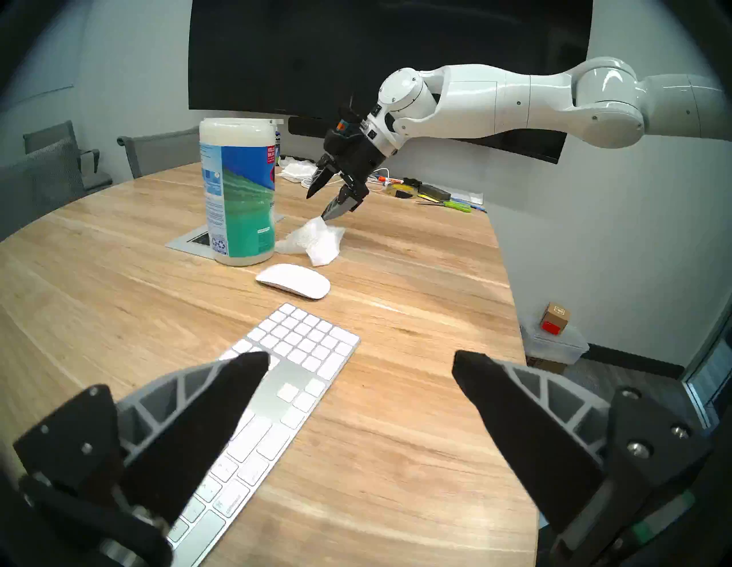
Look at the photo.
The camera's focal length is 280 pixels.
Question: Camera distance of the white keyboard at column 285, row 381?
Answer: The camera is 0.267 m from the white keyboard at column 285, row 381.

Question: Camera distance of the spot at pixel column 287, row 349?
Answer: The camera is 0.300 m from the spot at pixel column 287, row 349.

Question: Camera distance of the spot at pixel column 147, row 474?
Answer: The camera is 0.048 m from the spot at pixel column 147, row 474.

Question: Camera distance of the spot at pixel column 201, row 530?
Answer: The camera is 0.149 m from the spot at pixel column 201, row 530.

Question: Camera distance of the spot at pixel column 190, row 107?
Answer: The camera is 1.186 m from the spot at pixel column 190, row 107.

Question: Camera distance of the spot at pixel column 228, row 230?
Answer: The camera is 0.403 m from the spot at pixel column 228, row 230.

